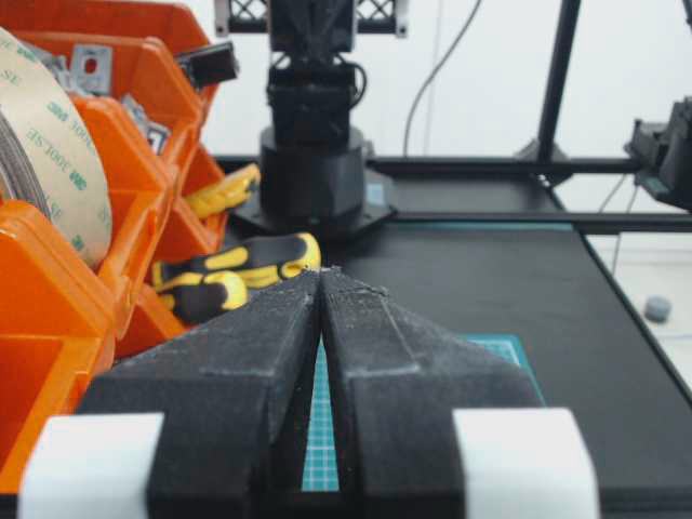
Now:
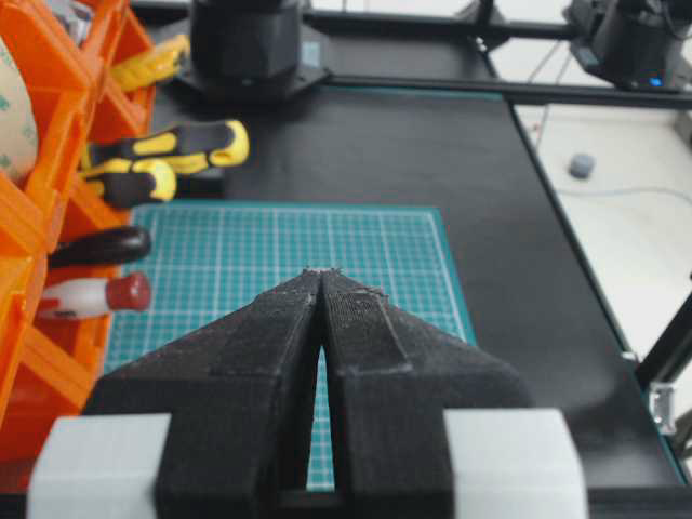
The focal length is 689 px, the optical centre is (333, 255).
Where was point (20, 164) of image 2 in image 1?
[93, 250]
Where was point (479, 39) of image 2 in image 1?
[542, 176]
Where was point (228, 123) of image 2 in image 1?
[300, 236]
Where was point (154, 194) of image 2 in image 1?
[224, 304]
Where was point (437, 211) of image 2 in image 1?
[516, 340]
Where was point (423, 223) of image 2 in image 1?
[503, 351]
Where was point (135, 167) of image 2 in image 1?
[206, 279]
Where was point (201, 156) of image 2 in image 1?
[272, 269]
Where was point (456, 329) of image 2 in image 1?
hidden
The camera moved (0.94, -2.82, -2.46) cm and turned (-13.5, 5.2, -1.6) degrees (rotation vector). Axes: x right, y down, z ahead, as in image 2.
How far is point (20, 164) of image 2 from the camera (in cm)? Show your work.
Match in image 1: (93, 250)
Lens distortion: small
With the camera's turn undone = (93, 250) rotated by (13.5, -5.2, 1.6) degrees = (14, 73)
Parallax in y = 73 - 164 = -91 px
Pixels from centre = 73 - 255 = -182 px
Depth = (focal length · move down - pixels from centre · move ahead) / parallax = (689 · (-2.82) - (-182) · (-2.46)) / (-91) = (-1942.98 - 447.72) / (-91) = -2390.7 / (-91) = 26.3 cm
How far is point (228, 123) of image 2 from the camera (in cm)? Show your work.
Match in image 1: (300, 236)
Lens distortion: small
With the camera's turn undone = (300, 236) rotated by (13.5, -5.2, 1.6) degrees = (237, 66)
Parallax in y = 66 - 123 = -57 px
Pixels from centre = 66 - 255 = -189 px
Depth = (focal length · move down - pixels from centre · move ahead) / parallax = (689 · (-2.82) - (-189) · (-2.46)) / (-57) = (-1942.98 - 464.94) / (-57) = -2407.92 / (-57) = 42.2 cm
